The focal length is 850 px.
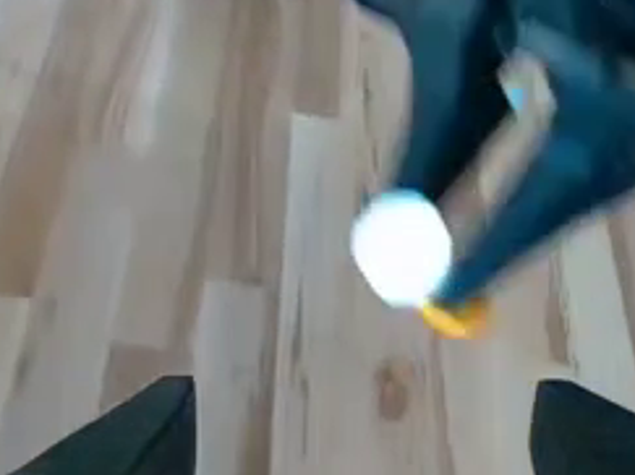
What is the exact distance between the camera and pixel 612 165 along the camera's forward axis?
9.69 inches

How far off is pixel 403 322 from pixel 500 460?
0.309 feet

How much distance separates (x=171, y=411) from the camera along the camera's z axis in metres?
0.09

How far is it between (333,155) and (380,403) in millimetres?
176

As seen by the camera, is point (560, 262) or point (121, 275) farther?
point (560, 262)

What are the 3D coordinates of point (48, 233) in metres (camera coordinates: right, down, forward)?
(-0.150, -0.002, 0.469)

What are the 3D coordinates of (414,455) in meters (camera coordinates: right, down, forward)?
(0.051, 0.115, 0.442)

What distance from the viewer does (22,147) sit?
49.9 cm

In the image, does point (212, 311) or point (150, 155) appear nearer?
point (212, 311)

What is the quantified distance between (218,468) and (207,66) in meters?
0.28

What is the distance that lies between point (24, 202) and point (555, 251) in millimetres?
330

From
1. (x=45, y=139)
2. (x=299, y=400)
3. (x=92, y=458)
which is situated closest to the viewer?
(x=92, y=458)

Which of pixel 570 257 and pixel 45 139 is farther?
pixel 570 257

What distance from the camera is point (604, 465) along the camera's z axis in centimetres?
8.6

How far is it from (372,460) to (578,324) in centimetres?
17.0

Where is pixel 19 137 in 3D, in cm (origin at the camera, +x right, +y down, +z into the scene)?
(-17.8, -6.0, 50.4)

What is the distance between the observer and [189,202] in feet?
1.66

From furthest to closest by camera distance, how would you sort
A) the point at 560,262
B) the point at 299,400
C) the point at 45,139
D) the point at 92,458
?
the point at 560,262 → the point at 45,139 → the point at 299,400 → the point at 92,458

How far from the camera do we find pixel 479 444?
45.5cm

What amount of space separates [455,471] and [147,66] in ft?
1.06

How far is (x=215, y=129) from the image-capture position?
1.789 ft

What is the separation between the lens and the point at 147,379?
0.43 m

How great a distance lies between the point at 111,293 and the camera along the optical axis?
0.46 m
